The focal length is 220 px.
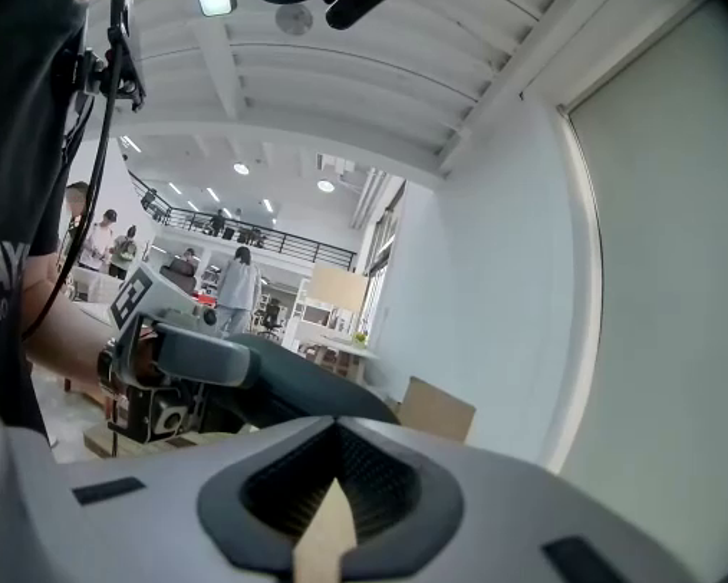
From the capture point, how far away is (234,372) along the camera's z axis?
0.349ft

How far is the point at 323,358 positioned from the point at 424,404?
0.864 meters

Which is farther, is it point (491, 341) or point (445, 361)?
point (445, 361)

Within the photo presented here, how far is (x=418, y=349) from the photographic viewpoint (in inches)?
62.24

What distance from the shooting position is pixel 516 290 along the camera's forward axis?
0.898 meters

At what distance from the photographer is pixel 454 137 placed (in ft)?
5.386

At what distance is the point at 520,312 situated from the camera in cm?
82.9

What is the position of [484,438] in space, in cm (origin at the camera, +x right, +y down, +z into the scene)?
(48.2, 55.0, 68.7)

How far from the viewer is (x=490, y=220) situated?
130.1 centimetres

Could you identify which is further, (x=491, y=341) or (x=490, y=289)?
(x=490, y=289)

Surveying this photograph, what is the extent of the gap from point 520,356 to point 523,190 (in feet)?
2.976

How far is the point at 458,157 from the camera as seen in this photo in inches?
65.32

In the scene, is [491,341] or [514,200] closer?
[491,341]

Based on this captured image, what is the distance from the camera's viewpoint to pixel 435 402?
42.46 inches

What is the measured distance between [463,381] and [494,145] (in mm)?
1727

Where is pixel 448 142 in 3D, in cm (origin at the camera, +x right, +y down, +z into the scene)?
(75.7, -128.8, 167.9)

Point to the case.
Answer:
(299, 386)
